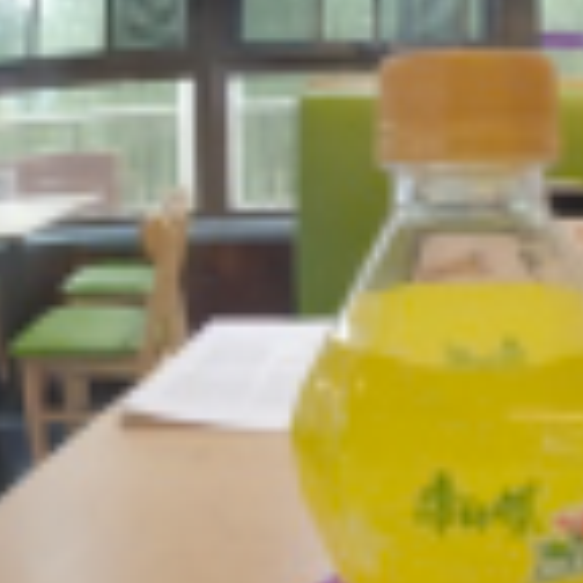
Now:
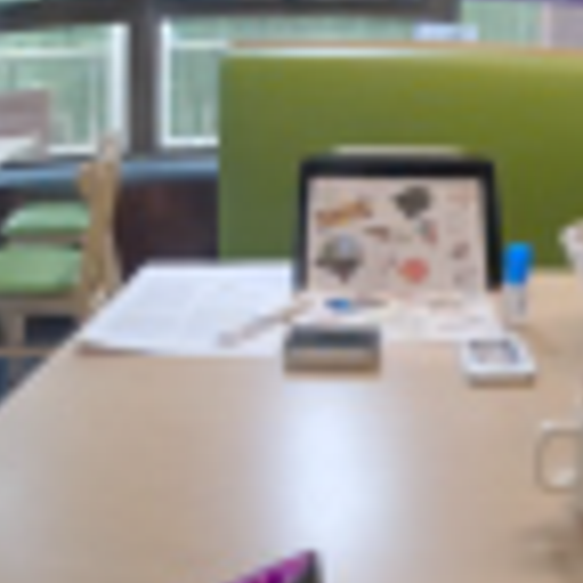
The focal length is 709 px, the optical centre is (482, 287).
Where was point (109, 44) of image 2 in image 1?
[177, 102]
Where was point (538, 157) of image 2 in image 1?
out of view
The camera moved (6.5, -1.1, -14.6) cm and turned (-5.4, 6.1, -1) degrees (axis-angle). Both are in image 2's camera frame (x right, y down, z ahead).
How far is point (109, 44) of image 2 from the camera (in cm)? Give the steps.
In image 1: (177, 102)
Lens distortion: too large to triangulate
Estimated depth ~ 276.1 cm
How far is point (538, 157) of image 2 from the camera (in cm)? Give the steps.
In image 1: out of view, so can't triangulate
Estimated depth ~ 144.2 cm
